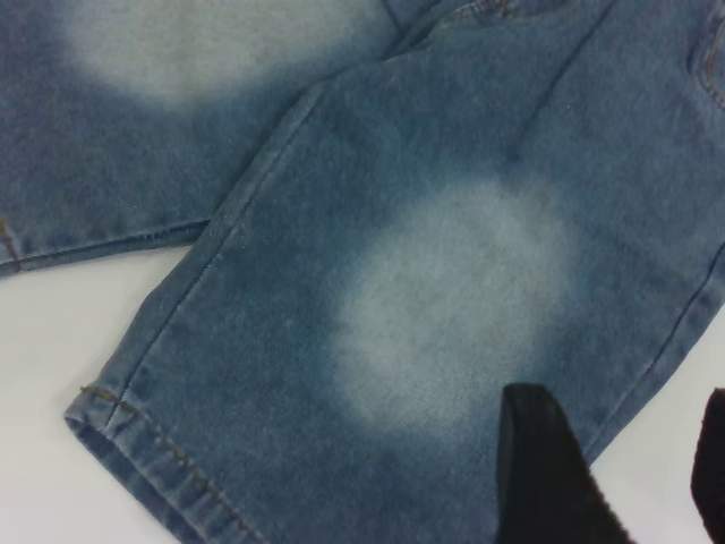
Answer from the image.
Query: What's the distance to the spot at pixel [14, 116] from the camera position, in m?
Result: It's about 0.345 m away.
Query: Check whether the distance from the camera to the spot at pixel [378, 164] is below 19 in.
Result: Yes
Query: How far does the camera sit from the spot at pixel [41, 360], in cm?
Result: Estimated at 31.9 cm.
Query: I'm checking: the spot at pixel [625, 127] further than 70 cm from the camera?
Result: No
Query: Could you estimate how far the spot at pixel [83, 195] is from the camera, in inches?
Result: That's 13.4 in.
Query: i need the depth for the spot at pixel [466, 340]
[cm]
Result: 35.8 cm, roughly.
